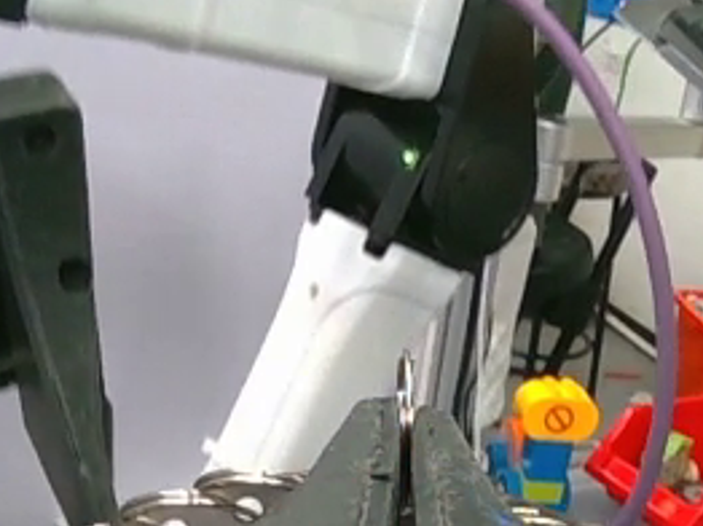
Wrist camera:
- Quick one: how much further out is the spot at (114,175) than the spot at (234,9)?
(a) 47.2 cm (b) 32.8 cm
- (b) 32.8 cm
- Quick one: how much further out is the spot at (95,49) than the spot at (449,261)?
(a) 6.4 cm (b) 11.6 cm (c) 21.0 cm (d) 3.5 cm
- (c) 21.0 cm
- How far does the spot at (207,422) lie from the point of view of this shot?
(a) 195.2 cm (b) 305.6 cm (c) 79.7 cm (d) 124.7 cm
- (c) 79.7 cm
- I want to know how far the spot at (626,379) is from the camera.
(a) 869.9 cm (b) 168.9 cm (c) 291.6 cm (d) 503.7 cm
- (c) 291.6 cm
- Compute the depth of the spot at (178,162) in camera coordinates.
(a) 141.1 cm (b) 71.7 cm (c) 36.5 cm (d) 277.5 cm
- (b) 71.7 cm
